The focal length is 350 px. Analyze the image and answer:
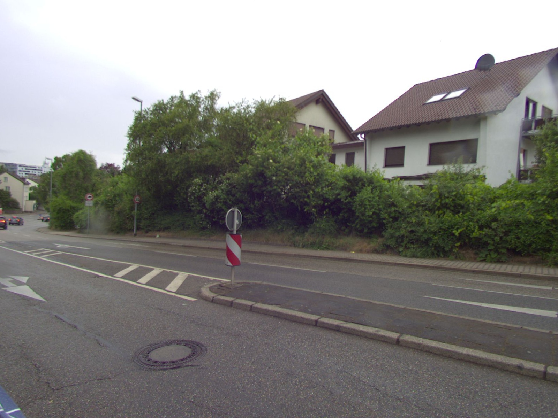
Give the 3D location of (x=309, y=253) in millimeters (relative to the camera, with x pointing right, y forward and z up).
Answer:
(1247, 14739, -1825)

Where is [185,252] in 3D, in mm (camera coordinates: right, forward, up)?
(-4324, 15829, -1941)

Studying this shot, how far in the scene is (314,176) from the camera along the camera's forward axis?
53.4ft

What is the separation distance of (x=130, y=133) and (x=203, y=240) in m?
9.68

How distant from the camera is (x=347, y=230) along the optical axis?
1643 cm

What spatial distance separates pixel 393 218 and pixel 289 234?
16.0ft

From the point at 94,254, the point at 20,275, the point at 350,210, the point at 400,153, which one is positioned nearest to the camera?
the point at 20,275

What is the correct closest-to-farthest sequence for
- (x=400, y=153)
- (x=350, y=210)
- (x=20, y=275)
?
(x=20, y=275), (x=350, y=210), (x=400, y=153)

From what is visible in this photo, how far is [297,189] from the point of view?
54.1ft

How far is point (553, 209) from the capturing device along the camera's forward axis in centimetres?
1109

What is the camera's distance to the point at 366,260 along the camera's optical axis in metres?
12.7

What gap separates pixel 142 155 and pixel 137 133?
152 centimetres

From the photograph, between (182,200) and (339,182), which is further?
(182,200)

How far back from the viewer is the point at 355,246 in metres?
15.0

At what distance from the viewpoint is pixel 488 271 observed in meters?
10.4

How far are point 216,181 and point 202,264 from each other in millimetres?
10466

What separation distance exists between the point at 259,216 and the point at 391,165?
38.2ft

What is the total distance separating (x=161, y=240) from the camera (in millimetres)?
23387

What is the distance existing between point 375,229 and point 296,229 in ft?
13.6

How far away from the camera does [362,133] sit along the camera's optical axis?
84.3ft

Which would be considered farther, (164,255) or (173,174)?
(173,174)

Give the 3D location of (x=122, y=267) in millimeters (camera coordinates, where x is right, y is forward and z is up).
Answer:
(-4534, 9836, -1655)

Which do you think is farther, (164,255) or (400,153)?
(400,153)
